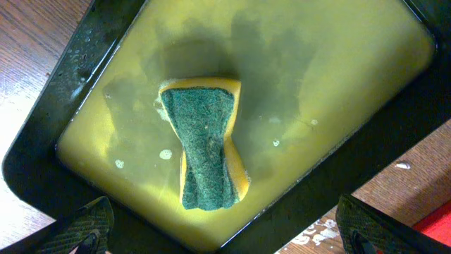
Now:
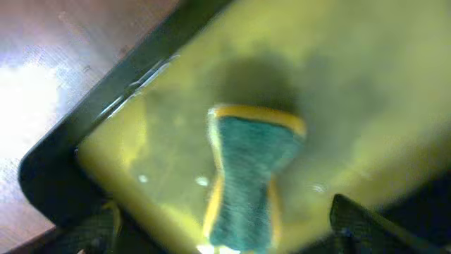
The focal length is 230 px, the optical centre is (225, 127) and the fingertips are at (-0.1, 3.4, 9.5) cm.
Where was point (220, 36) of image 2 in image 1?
[153, 22]
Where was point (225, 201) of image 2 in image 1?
[189, 167]
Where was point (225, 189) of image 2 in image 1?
[186, 156]
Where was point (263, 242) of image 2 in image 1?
[228, 197]
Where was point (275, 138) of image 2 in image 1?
[212, 100]
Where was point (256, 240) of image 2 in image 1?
[222, 197]
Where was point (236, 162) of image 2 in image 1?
[186, 129]
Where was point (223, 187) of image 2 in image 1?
[185, 155]
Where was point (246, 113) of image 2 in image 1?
[184, 84]
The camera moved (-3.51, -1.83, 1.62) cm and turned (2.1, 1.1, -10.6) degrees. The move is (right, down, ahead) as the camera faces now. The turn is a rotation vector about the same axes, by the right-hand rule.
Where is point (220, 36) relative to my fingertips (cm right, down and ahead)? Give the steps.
In image 1: (153, 22)
Lens distortion: small
With the camera's turn undone = (153, 22) rotated by (-2.1, -1.1, 10.6) degrees = (169, 20)
Parallax in x = 169 - 220 = -51 px
Pixels from centre = 169 - 225 = -56 px
Depth = (focal length · move right - pixels from centre · move ahead) / parallax = (230 · (-3.51) - (-56) · 1.62) / (-51) = (-807.3 - (-90.72)) / (-51) = -716.58 / (-51) = 14.1 cm
Right of the camera = (x - centre x) · depth / focal length = (220 - 225) · 14.1 / 230 = -0.3 cm
Down from the camera = (y - centre y) · depth / focal length = (36 - 127) · 14.1 / 230 = -5.6 cm
From the fingertips = (right, down, depth) - fingertips = (-0.3, -5.6, 14.1) - (-0.1, 3.4, 9.5) = (-0.2, -9.0, 4.6) cm
Between the fingers? no
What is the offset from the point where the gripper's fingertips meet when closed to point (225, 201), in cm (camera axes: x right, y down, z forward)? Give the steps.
In image 1: (189, 167)
Lens distortion: small
With the camera's turn undone = (189, 167) rotated by (-2.1, -1.1, 10.6) degrees = (177, 168)
Parallax in x = 177 - 225 = -48 px
Pixels from centre = 177 - 225 = -48 px
Depth = (focal length · move right - pixels from centre · move ahead) / parallax = (230 · (-3.51) - (-48) · 1.62) / (-48) = (-807.3 - (-77.76)) / (-48) = -729.54 / (-48) = 15.2 cm
Right of the camera = (x - centre x) · depth / focal length = (225 - 225) · 15.2 / 230 = 0.0 cm
Down from the camera = (y - centre y) · depth / focal length = (201 - 127) · 15.2 / 230 = 4.9 cm
From the fingertips = (right, down, depth) - fingertips = (0.0, 4.9, 15.2) - (-0.1, 3.4, 9.5) = (0.1, 1.5, 5.7) cm
Between the fingers? no
